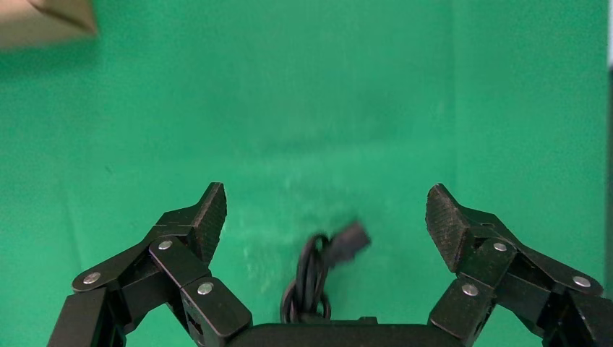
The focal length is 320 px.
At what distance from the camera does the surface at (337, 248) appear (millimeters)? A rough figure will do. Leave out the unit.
240
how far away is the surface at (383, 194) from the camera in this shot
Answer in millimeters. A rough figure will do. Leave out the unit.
257
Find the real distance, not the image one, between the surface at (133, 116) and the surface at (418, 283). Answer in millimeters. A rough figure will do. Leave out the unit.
279
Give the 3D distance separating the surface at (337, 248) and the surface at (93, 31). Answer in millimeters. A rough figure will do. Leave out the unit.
260
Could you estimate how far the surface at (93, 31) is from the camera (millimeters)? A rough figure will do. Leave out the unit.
250
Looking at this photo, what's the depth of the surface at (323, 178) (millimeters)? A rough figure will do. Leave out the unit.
258
